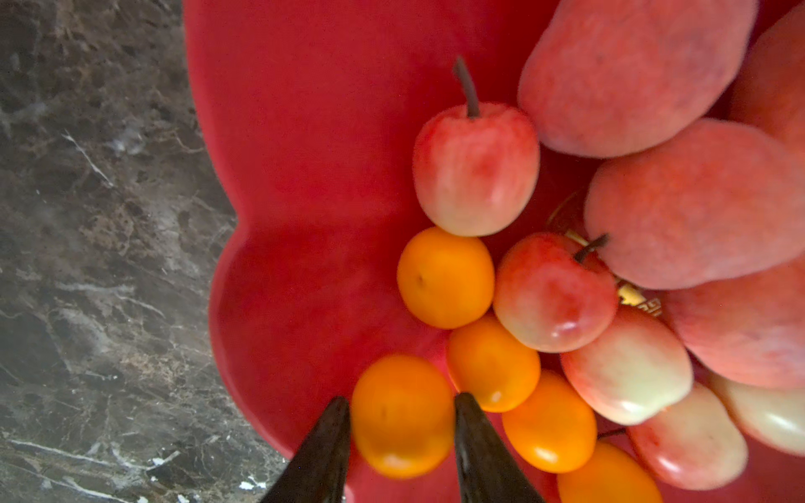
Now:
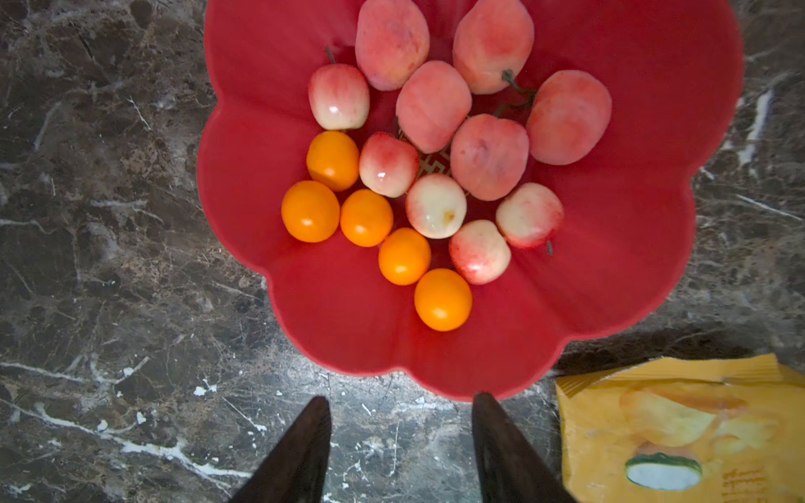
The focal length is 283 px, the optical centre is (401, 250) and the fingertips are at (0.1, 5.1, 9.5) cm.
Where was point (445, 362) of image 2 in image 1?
out of view
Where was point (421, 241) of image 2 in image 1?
[587, 416]
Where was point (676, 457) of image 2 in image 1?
out of view
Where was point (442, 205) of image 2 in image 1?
[650, 383]
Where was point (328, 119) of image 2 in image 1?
[458, 217]
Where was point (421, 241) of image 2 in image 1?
[588, 416]
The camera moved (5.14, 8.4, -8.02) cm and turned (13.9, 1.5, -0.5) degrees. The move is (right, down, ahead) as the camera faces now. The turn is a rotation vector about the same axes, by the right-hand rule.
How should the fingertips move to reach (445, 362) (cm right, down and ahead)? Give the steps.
Same point in image 1: out of view, so can't triangulate
Depth by eye ≈ 15.7 cm
Right of the camera ≈ 2.5 cm
Down from the camera ≈ 5.8 cm
Offset = (right, down, depth) - fingertips = (2.5, 5.8, 15.7) - (0.1, 5.1, 9.5) = (2.4, 0.7, 6.2) cm
Between the fingers? no
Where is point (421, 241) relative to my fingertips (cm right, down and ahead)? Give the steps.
Same point in image 1: (587, 416)
Lens distortion: small
With the camera's turn undone = (587, 416) rotated by (-13.9, -1.5, 0.5) degrees = (611, 523)
Shift in y = 523 - 241 = 282 px
Pixels from centre = 523 - 250 = 273 px
Depth = (focal length · move down - pixels from centre · move ahead) / shift = (283 · 8.4 - 273 · (-8.02)) / 282 = (2377.2 - (-2189.46)) / 282 = 4566.66 / 282 = 16.2 cm
Right of the camera = (x - centre x) · depth / focal length = (421 - 401) · 16.2 / 283 = 1.1 cm
Down from the camera = (y - centre y) · depth / focal length = (241 - 250) · 16.2 / 283 = -0.5 cm
Offset = (right, down, depth) - fingertips = (1.1, -0.5, 16.2) - (0.1, 5.1, 9.5) = (1.0, -5.6, 6.7) cm
Between the fingers? no
